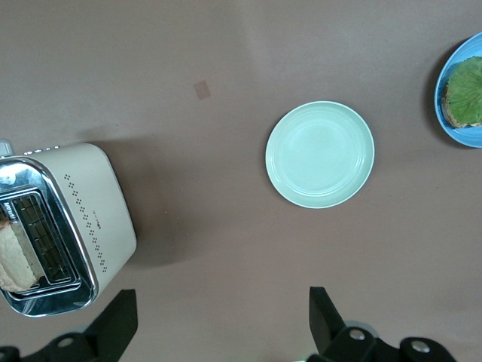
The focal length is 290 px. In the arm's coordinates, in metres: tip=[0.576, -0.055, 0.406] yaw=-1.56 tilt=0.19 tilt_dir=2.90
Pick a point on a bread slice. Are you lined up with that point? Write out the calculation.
Bread slice: pixel (20, 268)
Going straight down, the gripper lands at: (247, 158)
Error right in the image ≈ -0.320 m
Error up in the image ≈ -0.116 m
Image right, in the arm's axes = (cos(yaw), sin(yaw)) = (cos(-1.56), sin(-1.56)) = (0.011, -1.000)
Image up, in the arm's axes = (-sin(yaw), cos(yaw)) = (1.000, 0.011)
Move = error right * image right + error up * image up = -0.320 * (0.011, -1.000) + (-0.116) * (1.000, 0.011) = (-0.120, 0.319) m
Goal = tip + move = (0.576, -0.055) + (-0.120, 0.319) = (0.456, 0.264) m
Length of the move = sqrt((-0.120)^2 + 0.319^2) = 0.341 m
Lined up (within 0.02 m)? 0.341 >= 0.02, so no
